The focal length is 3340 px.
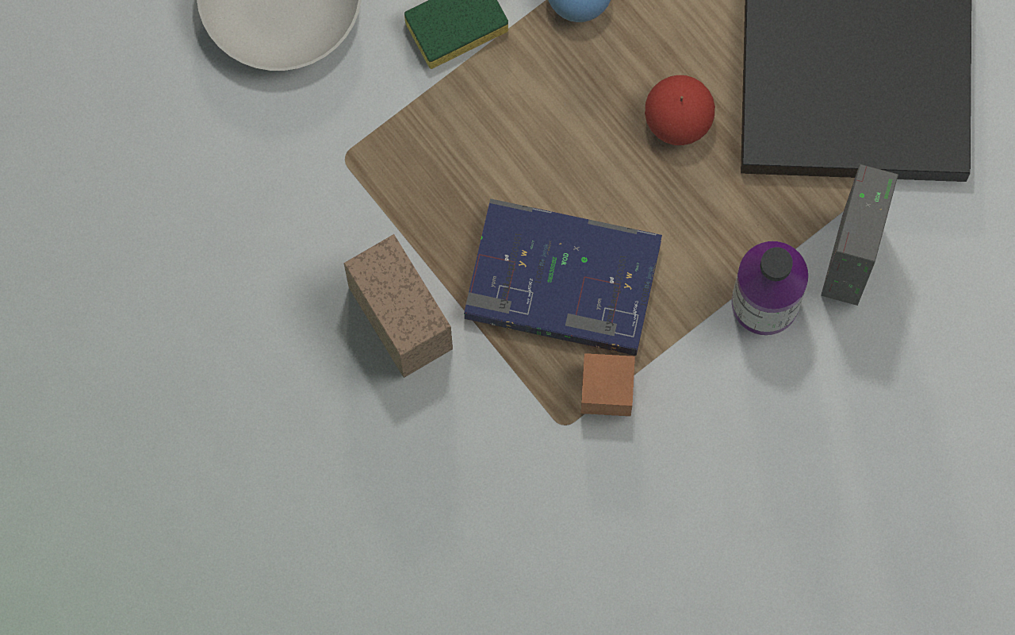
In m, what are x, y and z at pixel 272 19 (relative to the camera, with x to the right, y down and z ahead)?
(-0.238, -0.302, 3.386)

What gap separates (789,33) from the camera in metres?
3.350

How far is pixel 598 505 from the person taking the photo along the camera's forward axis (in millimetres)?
3269

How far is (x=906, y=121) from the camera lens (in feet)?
10.917

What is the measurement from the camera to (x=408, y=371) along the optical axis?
3287mm

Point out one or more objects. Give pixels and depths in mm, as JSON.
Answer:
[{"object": "book", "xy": [563, 277], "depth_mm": 3297}, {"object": "box", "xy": [859, 234], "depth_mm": 3157}]

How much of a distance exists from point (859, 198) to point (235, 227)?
2.067ft

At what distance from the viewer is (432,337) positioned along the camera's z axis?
321.3 centimetres

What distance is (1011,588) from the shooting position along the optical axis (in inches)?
127.86

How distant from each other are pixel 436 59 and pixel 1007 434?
678 millimetres

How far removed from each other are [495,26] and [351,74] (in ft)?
0.504

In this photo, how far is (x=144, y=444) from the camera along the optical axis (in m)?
3.285

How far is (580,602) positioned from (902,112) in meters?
0.585

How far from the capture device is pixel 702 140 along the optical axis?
3357 millimetres

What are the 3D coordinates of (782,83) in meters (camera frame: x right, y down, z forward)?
(0.274, -0.233, 3.337)
